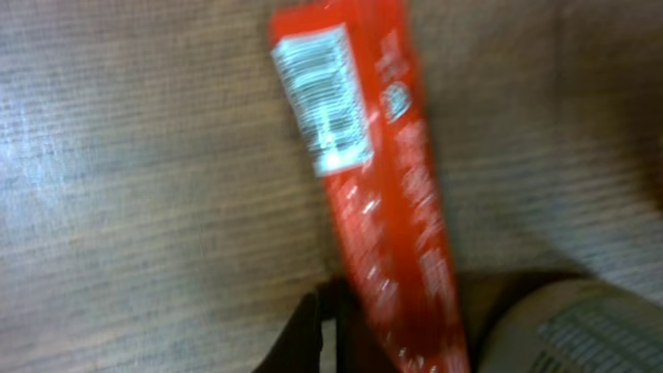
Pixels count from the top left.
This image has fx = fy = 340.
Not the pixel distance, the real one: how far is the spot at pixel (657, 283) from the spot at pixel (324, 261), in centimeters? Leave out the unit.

11.9

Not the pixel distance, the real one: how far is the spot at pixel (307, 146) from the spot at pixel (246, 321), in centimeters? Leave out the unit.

5.3

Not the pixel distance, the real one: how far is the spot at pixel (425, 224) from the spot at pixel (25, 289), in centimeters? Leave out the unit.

10.5

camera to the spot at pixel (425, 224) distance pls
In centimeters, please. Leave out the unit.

8.9

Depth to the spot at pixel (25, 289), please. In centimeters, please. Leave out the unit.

8.6

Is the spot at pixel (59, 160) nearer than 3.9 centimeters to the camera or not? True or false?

False

